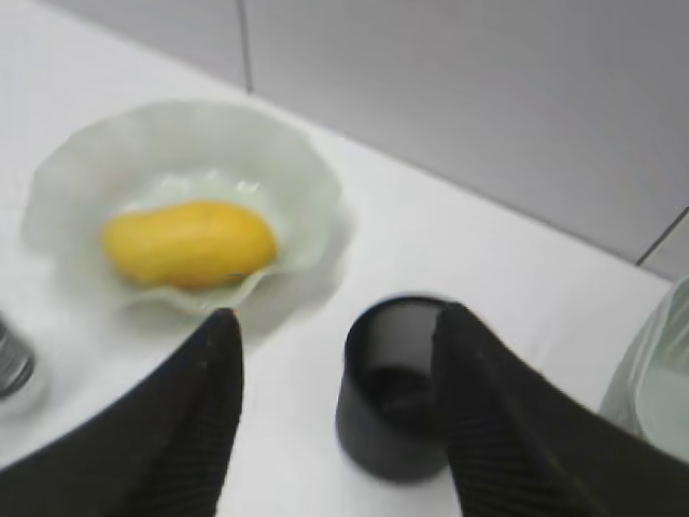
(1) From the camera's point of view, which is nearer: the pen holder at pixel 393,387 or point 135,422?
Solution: point 135,422
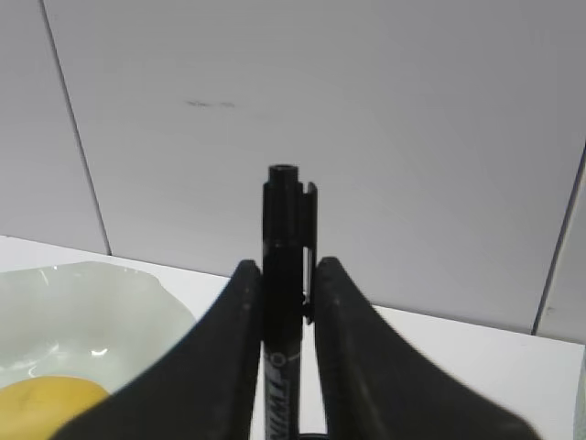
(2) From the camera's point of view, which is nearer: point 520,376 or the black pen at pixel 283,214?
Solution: black pen at pixel 283,214
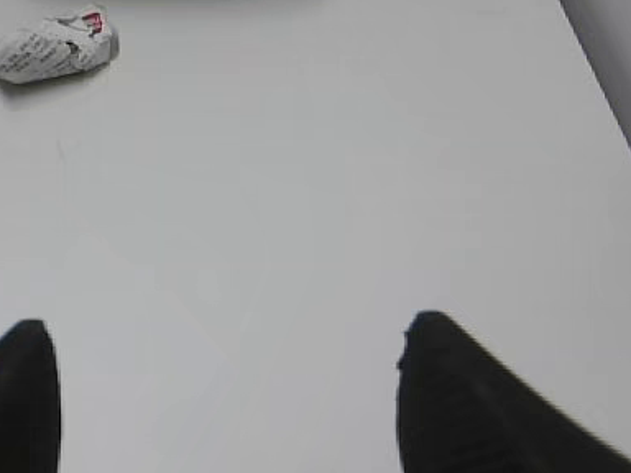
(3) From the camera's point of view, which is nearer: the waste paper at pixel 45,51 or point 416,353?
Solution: point 416,353
